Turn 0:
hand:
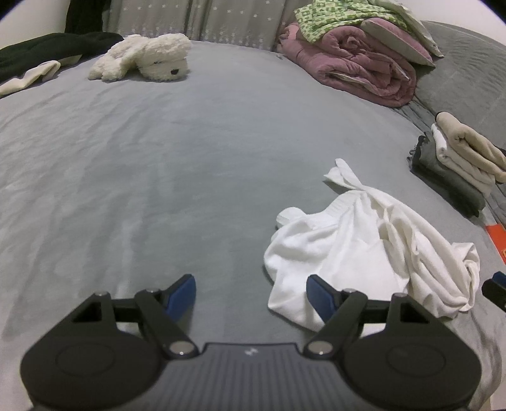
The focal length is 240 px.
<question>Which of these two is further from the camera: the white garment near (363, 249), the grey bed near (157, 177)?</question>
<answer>The grey bed is more distant.</answer>
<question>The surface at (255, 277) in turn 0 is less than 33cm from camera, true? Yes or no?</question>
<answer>Yes</answer>
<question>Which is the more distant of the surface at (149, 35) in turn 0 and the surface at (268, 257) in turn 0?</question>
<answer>The more distant is the surface at (149, 35) in turn 0.</answer>
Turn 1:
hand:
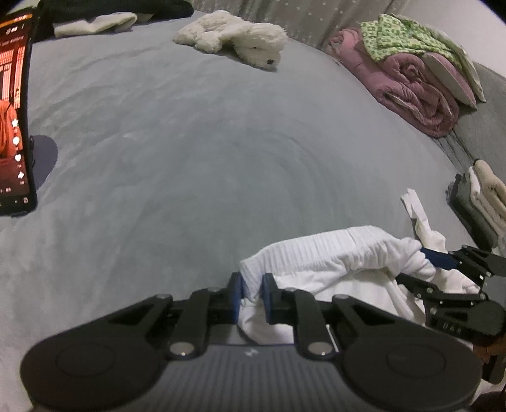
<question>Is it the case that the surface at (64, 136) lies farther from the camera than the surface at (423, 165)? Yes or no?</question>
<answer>No</answer>
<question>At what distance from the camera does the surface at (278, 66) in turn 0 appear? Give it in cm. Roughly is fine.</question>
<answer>Estimated at 84cm.</answer>
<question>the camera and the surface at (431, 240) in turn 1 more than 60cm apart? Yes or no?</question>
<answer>No</answer>
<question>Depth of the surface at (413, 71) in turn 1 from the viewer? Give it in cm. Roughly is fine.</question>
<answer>68cm, roughly.</answer>
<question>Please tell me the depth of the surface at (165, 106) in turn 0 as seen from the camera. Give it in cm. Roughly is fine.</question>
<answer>The depth is 34cm.</answer>
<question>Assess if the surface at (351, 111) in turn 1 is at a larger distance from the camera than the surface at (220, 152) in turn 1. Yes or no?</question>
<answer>Yes</answer>
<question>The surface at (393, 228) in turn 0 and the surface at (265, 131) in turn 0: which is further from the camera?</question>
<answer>That's the surface at (265, 131) in turn 0.</answer>
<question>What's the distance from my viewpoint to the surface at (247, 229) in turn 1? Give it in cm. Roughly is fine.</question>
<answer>The camera is 19cm from the surface at (247, 229) in turn 1.</answer>
